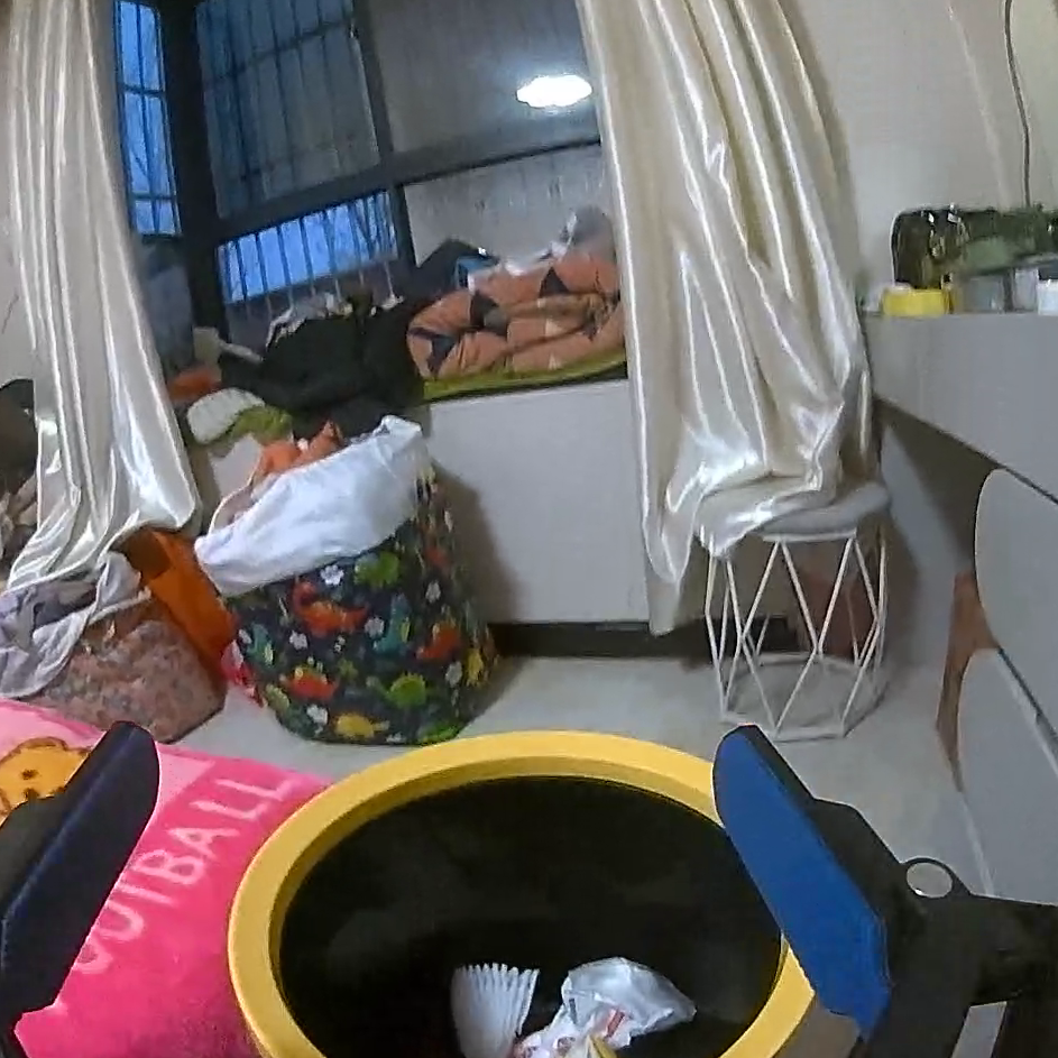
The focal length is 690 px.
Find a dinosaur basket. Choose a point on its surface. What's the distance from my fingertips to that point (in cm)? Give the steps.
Where the fingertips would meet: at (442, 731), depth ≈ 12.9 cm
Dinosaur basket: at (369, 647), depth ≈ 128.6 cm
Forward = object depth − fingertip depth = 128.6 − 12.9 = 115.7 cm
Right of the fingertips ≈ -12.8 cm
Down from the fingertips ≈ 16.4 cm
Straight-line distance = √(forward² + right² + down²) = √(115.7² + (-12.8)² + 16.4²) = 117.6 cm
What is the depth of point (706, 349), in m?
1.187
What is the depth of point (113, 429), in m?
1.789
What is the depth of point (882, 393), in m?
0.996
